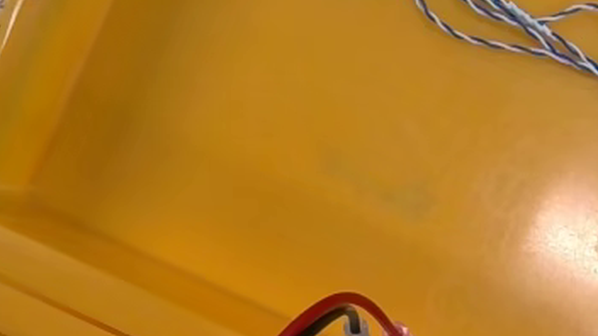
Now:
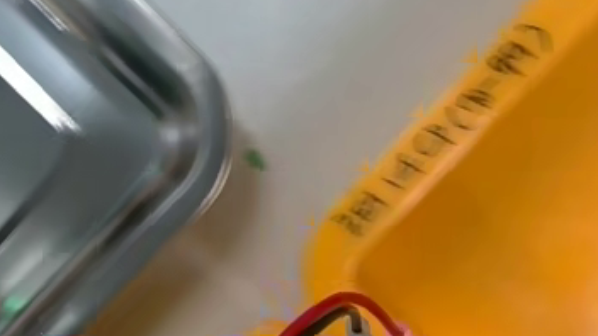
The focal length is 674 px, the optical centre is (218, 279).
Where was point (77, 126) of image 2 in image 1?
out of view
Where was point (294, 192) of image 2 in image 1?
out of view
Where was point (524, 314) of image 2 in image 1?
[197, 187]
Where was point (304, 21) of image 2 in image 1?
out of view
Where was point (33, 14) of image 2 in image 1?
out of view
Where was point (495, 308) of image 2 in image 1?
[170, 190]
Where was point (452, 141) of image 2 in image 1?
out of view
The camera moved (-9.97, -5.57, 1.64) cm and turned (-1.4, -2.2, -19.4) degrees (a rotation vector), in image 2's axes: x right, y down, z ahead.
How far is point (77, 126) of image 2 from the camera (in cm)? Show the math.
Match in image 1: out of view, so can't triangulate
Estimated depth ≈ 26.9 cm
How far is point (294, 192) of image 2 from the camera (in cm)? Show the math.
Match in image 1: out of view, so can't triangulate
Estimated depth ≈ 26.3 cm
